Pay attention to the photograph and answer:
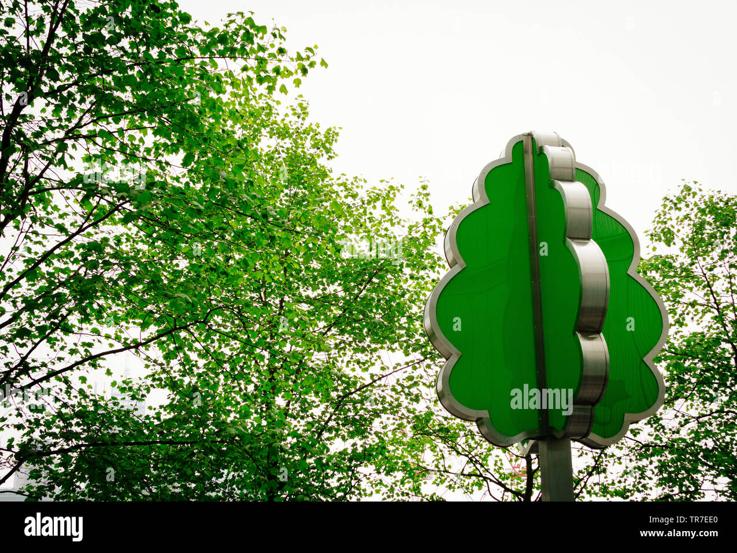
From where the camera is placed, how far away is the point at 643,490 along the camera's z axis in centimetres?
1518

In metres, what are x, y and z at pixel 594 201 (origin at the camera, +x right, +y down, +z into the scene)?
(2.26, -0.75, 5.94)

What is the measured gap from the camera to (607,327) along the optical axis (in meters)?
5.52

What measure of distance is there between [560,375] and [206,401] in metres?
7.20

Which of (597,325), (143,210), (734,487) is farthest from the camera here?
(734,487)

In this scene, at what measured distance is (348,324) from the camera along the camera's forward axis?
14643 mm

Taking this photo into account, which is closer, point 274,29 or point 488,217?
point 488,217

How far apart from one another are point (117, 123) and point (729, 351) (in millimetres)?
15644

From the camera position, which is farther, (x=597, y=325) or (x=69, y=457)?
(x=69, y=457)

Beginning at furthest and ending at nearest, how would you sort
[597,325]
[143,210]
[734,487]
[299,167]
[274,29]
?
[299,167] > [734,487] > [274,29] > [143,210] > [597,325]

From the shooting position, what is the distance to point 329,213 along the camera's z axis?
13.8 m

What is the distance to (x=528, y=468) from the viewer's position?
14.5 metres

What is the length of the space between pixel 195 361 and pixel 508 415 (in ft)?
26.8

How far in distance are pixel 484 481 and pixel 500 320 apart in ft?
38.5

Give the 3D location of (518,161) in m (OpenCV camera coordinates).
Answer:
(1.48, -1.13, 5.86)

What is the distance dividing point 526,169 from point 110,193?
5112 mm

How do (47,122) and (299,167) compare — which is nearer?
(47,122)

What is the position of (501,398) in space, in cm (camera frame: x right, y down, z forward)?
(117, 108, 525)

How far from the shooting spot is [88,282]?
7527 mm

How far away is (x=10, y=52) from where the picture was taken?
7320 millimetres

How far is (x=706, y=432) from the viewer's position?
15.1m

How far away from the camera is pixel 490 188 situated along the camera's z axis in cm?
574

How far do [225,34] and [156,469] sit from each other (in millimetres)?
6574
